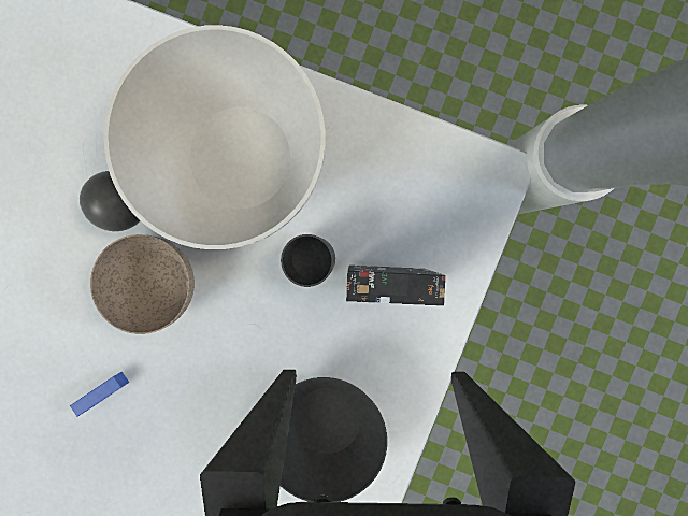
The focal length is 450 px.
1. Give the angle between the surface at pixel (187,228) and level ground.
70°
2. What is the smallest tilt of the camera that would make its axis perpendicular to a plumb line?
88°
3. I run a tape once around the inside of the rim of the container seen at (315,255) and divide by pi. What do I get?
4 centimeters
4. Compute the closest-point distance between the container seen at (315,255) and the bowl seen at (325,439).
8 centimeters
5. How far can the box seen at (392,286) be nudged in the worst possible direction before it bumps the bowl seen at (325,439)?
8 centimeters
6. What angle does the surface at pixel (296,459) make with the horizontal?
60°
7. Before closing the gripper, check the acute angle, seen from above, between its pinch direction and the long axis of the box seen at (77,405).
34°
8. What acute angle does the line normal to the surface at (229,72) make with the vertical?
60°
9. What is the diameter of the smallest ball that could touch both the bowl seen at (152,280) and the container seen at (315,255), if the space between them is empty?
9 centimeters
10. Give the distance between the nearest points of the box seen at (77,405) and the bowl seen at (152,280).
6 centimeters
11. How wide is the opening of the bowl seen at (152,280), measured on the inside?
9 centimeters
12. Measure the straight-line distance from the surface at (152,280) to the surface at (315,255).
17 centimeters
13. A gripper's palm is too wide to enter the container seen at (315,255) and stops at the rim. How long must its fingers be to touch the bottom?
5 centimeters
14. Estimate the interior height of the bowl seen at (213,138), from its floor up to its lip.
8 centimeters
